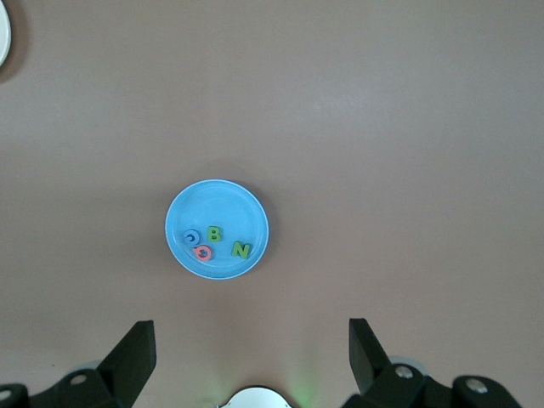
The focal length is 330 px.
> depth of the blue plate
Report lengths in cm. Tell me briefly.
64.5 cm, roughly.
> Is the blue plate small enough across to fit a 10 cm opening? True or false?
False
